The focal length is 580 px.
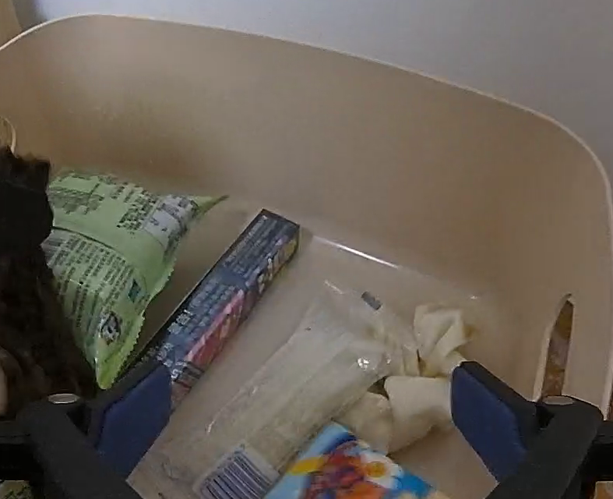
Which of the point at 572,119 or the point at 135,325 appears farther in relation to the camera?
the point at 572,119

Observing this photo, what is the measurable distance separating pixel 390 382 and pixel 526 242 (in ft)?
0.28

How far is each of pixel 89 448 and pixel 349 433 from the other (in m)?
0.17

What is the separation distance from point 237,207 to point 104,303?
10.9 cm

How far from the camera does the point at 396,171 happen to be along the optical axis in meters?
0.27

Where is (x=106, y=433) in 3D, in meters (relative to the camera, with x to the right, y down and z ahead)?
(-0.035, 0.033, 0.095)

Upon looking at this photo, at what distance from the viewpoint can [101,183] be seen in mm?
268

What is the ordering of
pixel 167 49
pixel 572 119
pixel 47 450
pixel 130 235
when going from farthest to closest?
pixel 572 119, pixel 167 49, pixel 130 235, pixel 47 450

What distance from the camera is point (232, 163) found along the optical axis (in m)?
0.31

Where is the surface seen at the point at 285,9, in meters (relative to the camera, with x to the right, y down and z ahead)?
(-0.012, -0.133, 0.306)

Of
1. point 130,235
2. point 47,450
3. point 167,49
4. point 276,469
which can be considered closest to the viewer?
point 47,450

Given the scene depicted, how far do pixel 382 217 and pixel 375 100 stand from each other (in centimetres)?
6.4

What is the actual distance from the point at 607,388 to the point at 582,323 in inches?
1.57

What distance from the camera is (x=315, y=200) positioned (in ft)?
1.00

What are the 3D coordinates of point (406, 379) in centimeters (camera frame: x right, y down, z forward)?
(4.1, 5.4, 23.6)

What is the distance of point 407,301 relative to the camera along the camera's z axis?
0.949 ft

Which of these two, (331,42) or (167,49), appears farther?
(331,42)

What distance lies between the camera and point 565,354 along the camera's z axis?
0.693 feet

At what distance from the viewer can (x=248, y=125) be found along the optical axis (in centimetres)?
28.9

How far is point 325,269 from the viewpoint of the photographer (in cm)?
30.2

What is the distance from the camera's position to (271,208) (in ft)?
1.04

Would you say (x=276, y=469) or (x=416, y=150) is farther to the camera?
(x=416, y=150)

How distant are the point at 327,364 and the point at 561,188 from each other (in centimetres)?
12.1
